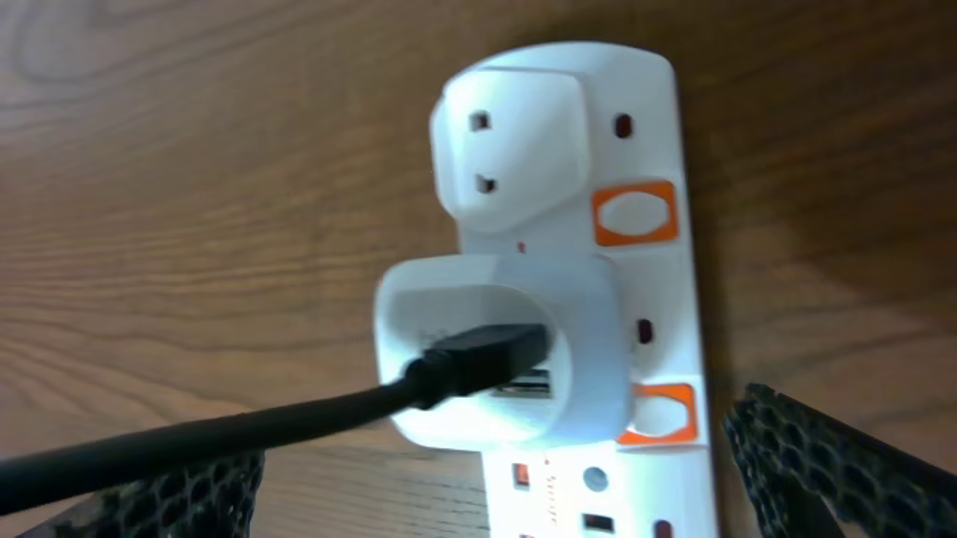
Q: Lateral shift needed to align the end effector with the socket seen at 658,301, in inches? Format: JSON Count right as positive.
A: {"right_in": 2}
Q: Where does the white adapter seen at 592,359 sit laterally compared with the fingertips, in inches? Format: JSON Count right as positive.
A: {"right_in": 1}
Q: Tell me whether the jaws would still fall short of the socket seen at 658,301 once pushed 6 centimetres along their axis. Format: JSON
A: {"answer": false}
